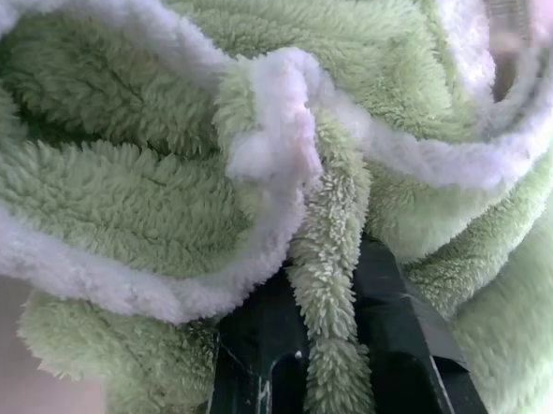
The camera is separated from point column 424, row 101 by 7.8 centimeters.
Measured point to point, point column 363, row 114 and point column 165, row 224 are 4.4 centimeters apart.
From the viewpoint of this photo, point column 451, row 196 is 7.5 centimeters away.
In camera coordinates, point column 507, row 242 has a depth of 8.3 centimeters.
